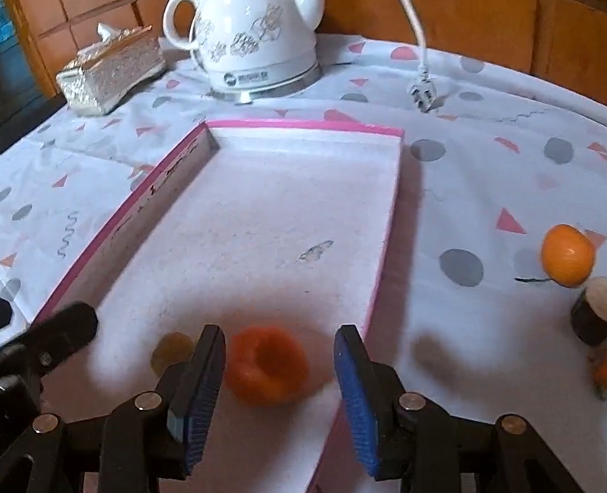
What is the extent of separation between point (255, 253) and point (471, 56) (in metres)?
0.377

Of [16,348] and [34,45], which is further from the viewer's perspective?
[34,45]

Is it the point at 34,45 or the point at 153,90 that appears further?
the point at 34,45

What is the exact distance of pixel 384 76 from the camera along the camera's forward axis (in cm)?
40.0

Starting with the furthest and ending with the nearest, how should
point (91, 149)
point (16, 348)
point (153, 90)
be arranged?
1. point (153, 90)
2. point (91, 149)
3. point (16, 348)

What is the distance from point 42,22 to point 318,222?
1257 millimetres

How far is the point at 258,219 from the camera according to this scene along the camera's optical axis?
0.250m

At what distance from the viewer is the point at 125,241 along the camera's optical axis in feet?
0.798

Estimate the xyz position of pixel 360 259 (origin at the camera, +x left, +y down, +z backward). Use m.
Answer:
(-0.035, 0.008, -0.215)

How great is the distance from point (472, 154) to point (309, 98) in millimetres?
201

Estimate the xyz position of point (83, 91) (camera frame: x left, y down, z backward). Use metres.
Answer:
(0.345, -0.247, -0.441)

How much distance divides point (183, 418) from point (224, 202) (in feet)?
0.705

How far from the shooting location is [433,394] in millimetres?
156

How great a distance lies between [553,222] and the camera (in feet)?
0.729

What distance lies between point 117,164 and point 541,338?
41.4cm

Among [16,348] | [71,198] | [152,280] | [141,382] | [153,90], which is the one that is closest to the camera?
[16,348]

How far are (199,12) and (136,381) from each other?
0.396 m

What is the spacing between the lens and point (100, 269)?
221 millimetres

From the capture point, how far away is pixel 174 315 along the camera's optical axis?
0.202 metres

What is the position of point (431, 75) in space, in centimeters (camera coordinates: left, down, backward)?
(-16.4, -21.2, -38.4)

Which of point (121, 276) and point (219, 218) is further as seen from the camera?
point (219, 218)

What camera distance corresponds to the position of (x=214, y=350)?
10.1 centimetres

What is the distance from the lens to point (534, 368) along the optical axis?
0.510ft
